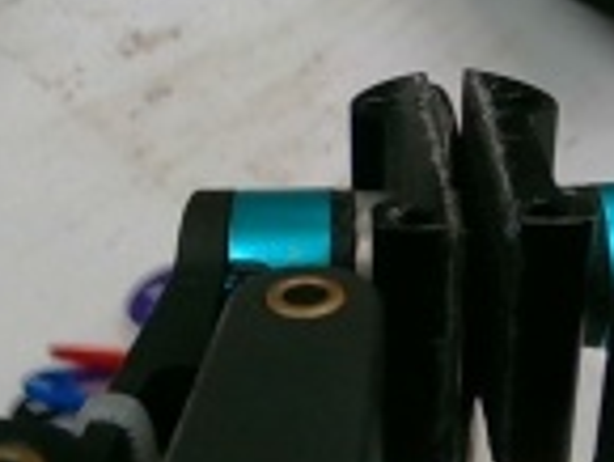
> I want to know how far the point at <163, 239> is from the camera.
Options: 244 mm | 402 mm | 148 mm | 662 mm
244 mm
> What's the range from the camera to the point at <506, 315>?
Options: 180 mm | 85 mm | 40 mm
85 mm
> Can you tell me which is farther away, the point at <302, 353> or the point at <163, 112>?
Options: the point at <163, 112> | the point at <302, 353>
the point at <163, 112>
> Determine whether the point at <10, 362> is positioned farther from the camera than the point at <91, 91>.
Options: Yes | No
No
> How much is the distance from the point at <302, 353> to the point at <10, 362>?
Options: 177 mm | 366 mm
177 mm
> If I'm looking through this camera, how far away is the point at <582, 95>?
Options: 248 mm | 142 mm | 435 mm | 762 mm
248 mm
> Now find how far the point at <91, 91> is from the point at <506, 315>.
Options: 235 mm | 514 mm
235 mm
